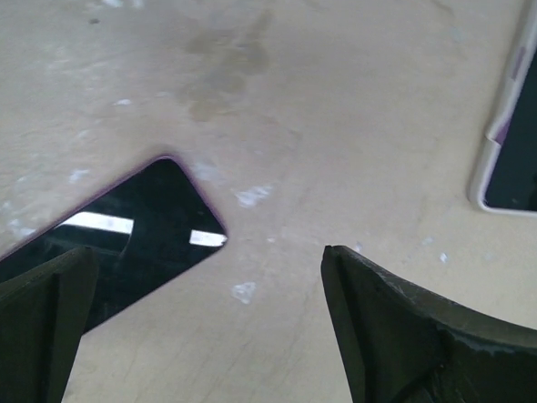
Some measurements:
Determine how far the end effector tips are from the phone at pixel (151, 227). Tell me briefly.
roughly 9.6 cm
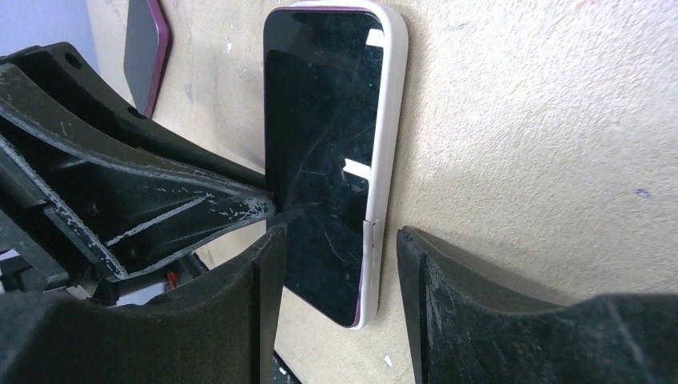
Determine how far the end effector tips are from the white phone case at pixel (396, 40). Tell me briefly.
roughly 7.8 cm
